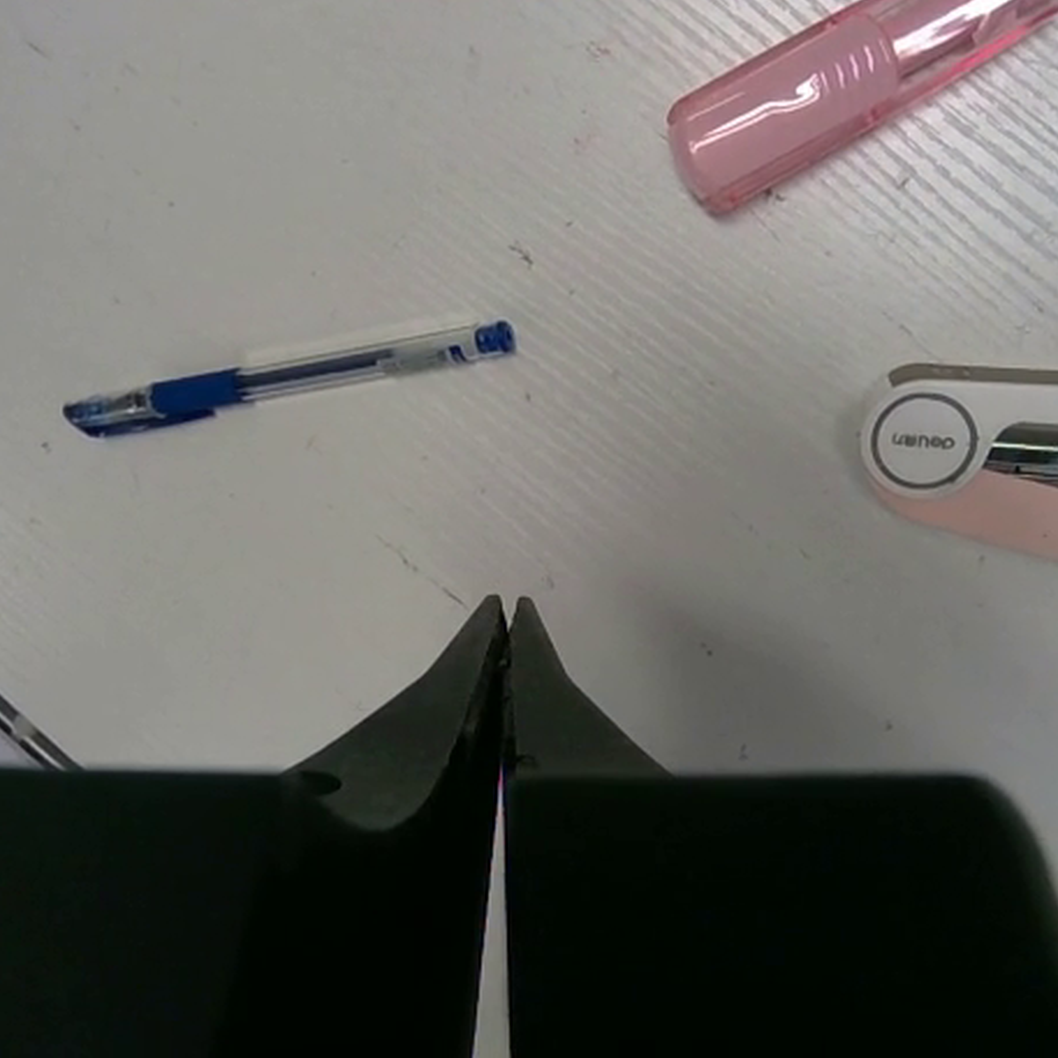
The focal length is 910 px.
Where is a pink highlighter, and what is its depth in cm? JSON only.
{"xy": [783, 109], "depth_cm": 19.7}
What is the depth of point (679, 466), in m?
0.236
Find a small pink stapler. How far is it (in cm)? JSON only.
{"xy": [1003, 457], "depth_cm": 19.3}
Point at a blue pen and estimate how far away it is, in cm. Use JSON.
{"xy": [165, 403], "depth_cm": 27.1}
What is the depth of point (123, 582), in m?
0.303
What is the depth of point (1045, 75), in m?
0.190
